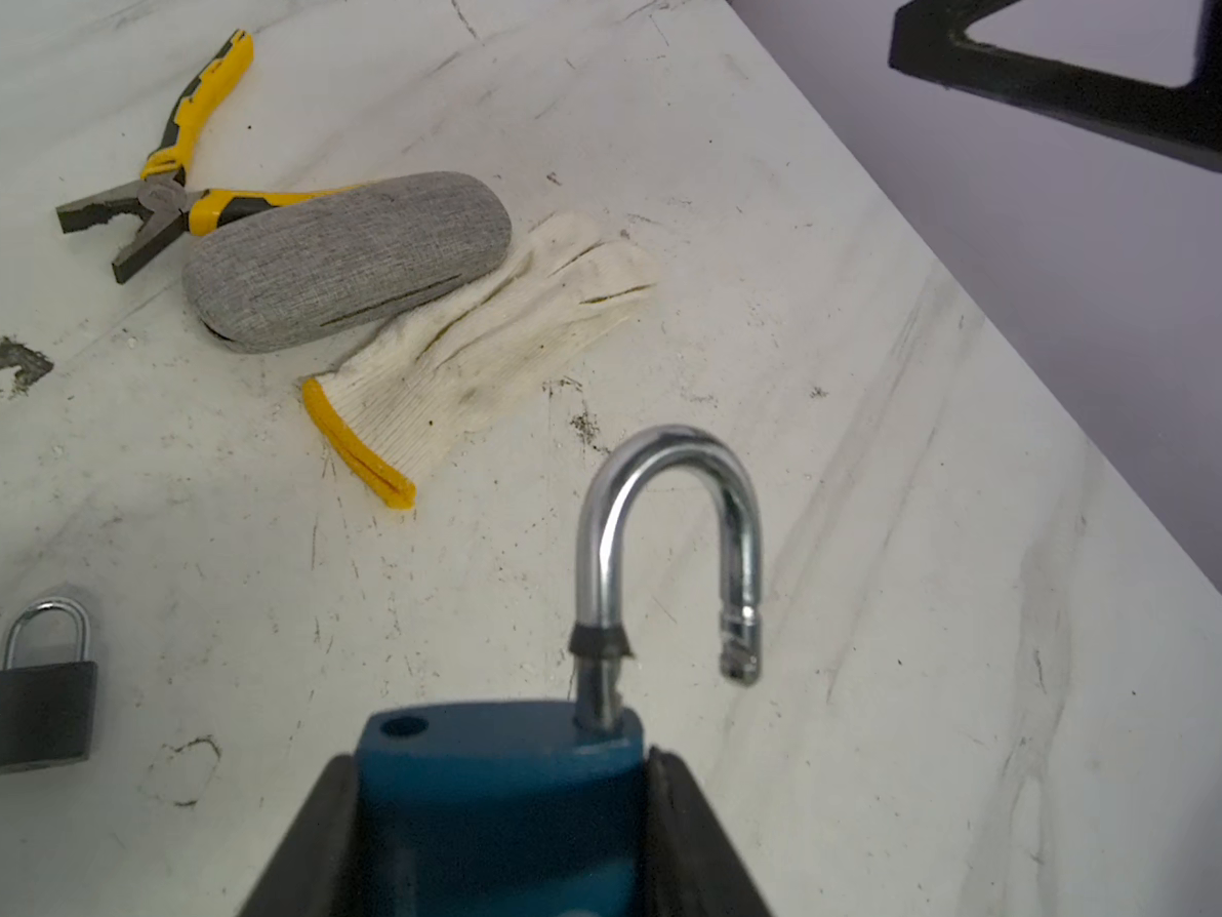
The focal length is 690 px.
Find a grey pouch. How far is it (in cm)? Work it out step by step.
Position in the image: (317, 267)
Endpoints: (193, 303), (506, 210)
Size in pixels = √((506 - 193)² + (303 - 210)²) = 327 px
Real size ≈ 15.6 cm
Depth = focal length · real size / size in pixels = 690 · 15.6 / 327 = 32.9 cm
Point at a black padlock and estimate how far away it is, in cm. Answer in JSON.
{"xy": [37, 703], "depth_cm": 22.1}
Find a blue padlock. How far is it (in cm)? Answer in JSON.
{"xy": [501, 788], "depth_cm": 8.1}
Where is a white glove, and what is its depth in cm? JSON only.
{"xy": [467, 352], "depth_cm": 32.6}
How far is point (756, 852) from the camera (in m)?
0.271
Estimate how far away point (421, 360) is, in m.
0.325
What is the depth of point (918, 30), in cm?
17.7
